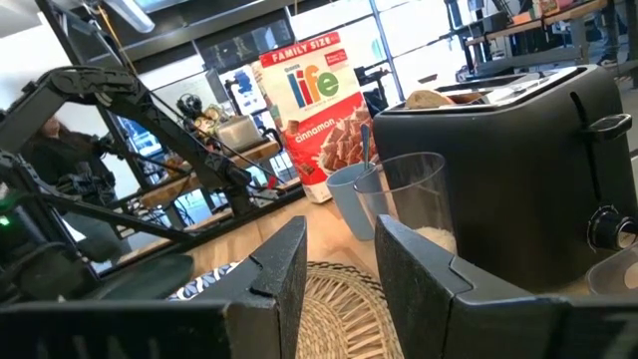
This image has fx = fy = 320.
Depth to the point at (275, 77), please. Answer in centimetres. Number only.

63.0

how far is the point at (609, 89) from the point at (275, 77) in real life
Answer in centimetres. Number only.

50.4

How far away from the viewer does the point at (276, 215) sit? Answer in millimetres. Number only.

732

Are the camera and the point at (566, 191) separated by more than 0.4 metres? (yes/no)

no

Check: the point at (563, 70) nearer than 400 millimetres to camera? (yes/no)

yes

